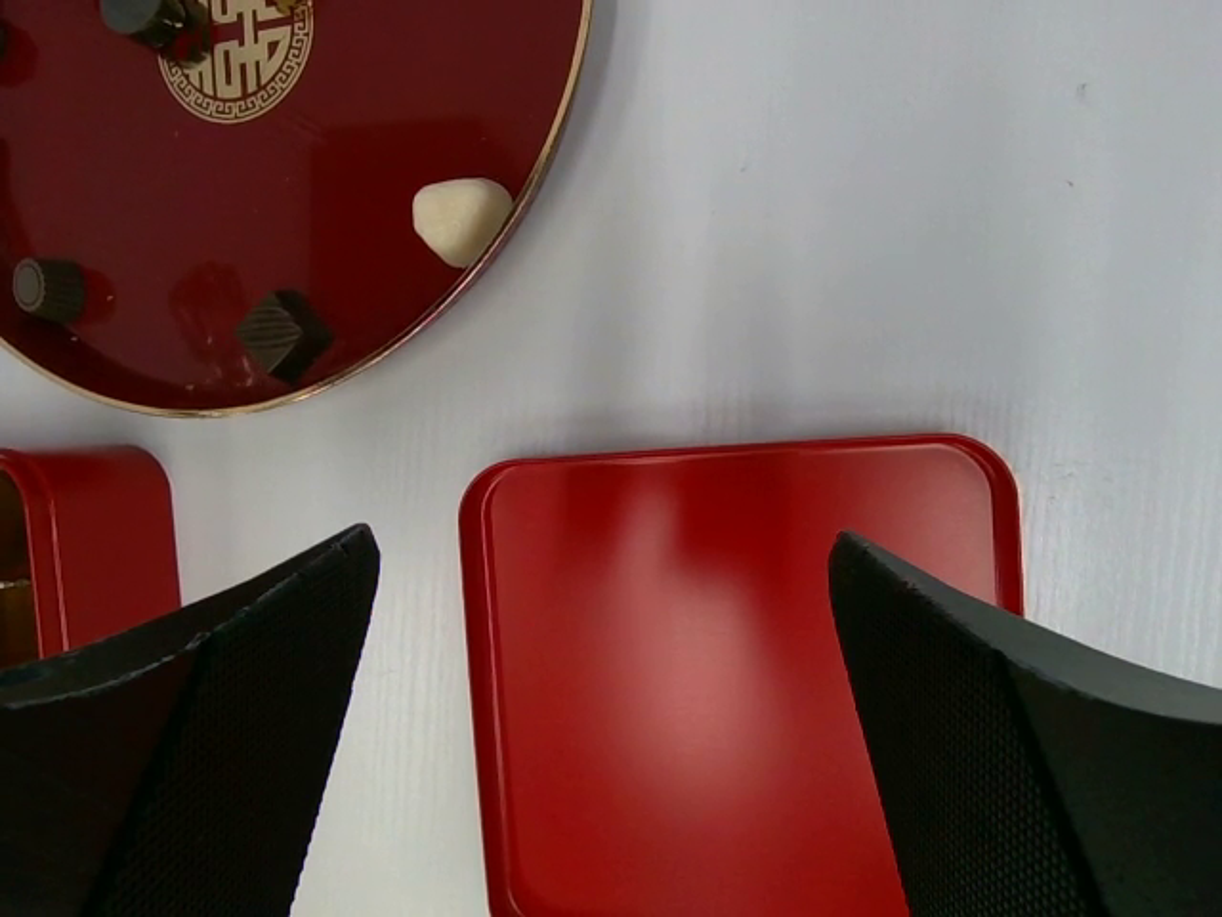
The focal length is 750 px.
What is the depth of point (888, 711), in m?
0.12
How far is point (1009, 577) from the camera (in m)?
0.24
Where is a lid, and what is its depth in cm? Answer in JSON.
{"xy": [673, 749], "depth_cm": 26.3}
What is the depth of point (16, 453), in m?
0.26
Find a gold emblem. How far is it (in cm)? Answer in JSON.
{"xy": [252, 67], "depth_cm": 28.6}
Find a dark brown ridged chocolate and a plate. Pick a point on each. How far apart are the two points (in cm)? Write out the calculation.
Dark brown ridged chocolate: at (281, 333), depth ≈ 27.0 cm
Plate: at (239, 176), depth ≈ 28.9 cm
Offset across the image ≈ 6.9 cm
Depth offset = 28.9 - 27.0 = 1.9 cm
Total distance = √(offset across the image² + depth offset²) = √(6.9² + 1.9²) = 7.2 cm
